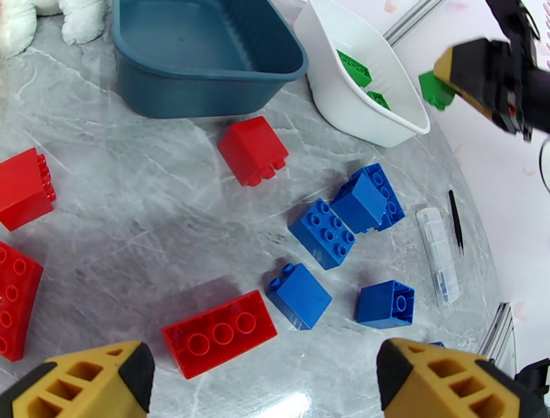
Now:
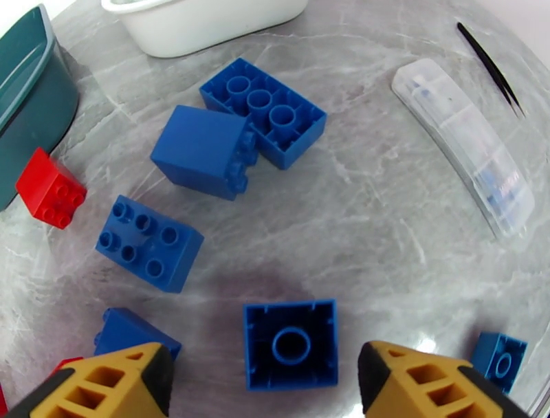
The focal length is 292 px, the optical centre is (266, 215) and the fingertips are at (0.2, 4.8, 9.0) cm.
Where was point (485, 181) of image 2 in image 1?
[442, 275]
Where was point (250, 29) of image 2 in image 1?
[369, 140]
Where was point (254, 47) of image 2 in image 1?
[368, 152]
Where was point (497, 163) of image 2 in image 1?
[449, 270]
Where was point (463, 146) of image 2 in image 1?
[438, 256]
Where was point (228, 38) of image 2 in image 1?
[358, 137]
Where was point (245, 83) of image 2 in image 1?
[380, 179]
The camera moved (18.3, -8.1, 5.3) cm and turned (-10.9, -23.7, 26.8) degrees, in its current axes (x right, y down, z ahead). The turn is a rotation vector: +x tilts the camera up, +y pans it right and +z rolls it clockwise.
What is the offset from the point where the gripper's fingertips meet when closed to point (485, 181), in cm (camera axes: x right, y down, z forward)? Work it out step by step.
In image 1: (442, 275)
Lens distortion: too large to triangulate
Estimated depth ≈ 12.9 cm
Right of the camera ≈ 12.7 cm
Down from the camera ≈ -1.9 cm
From the fingertips = (right, down, depth) - fingertips = (12.7, -1.9, 12.9) - (0.2, 4.8, 9.0) = (12.5, -6.7, 3.9) cm
If I closed now, would that point be between the fingertips? no
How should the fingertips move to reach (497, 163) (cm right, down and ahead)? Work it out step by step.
In image 1: (449, 270)
Lens distortion: too large to triangulate
Estimated depth ≈ 12.8 cm
Right of the camera ≈ 14.0 cm
Down from the camera ≈ -3.1 cm
From the fingertips = (right, down, depth) - fingertips = (14.0, -3.1, 12.8) - (0.2, 4.8, 9.0) = (13.8, -7.9, 3.8) cm
If I closed now, would that point be between the fingertips? no
